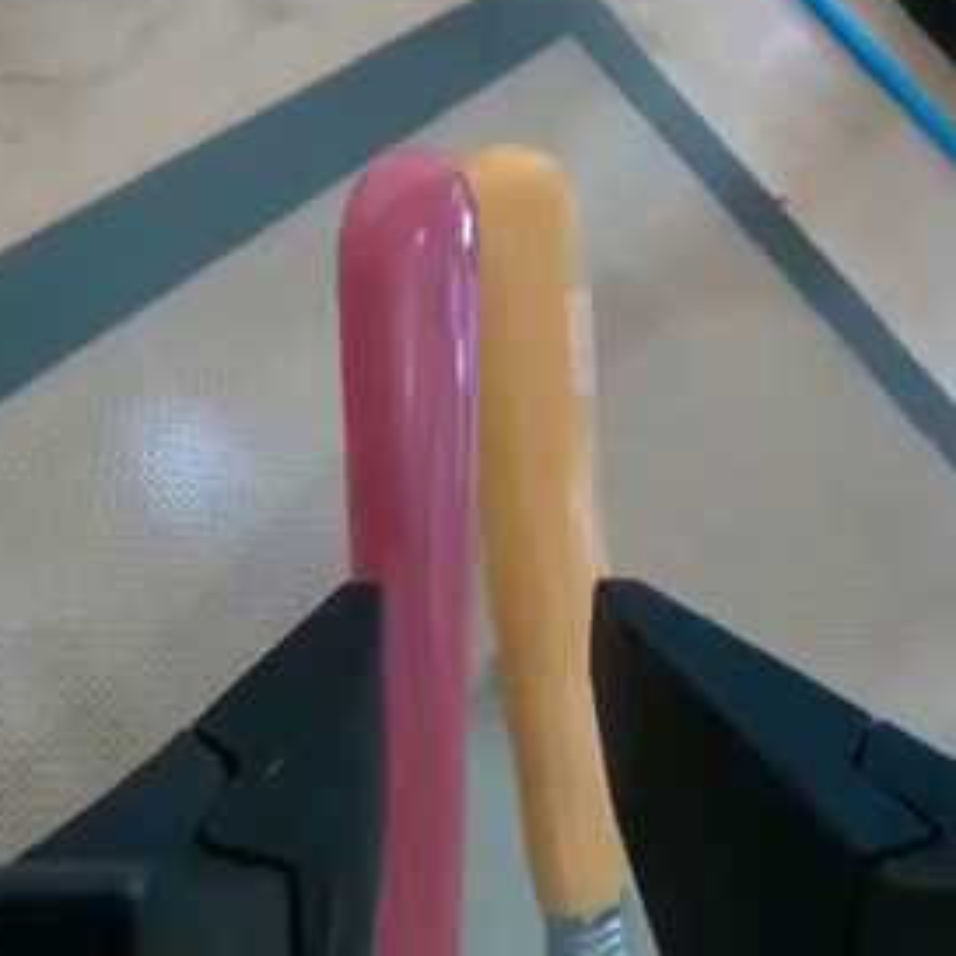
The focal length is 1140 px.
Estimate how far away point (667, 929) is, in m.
0.09
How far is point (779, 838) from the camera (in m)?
0.07
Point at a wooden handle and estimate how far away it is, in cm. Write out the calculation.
Location: (534, 355)
Opposite edges: (519, 147), (567, 916)
Size in the image = √((567 − 519)² + (916 − 147)²) = 770 px
Real size ≈ 9.1 cm
Distance from the camera = focal length × real size ÷ size in the image = 1140 × 9.1 ÷ 770 = 13.5 cm
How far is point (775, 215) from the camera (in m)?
0.37
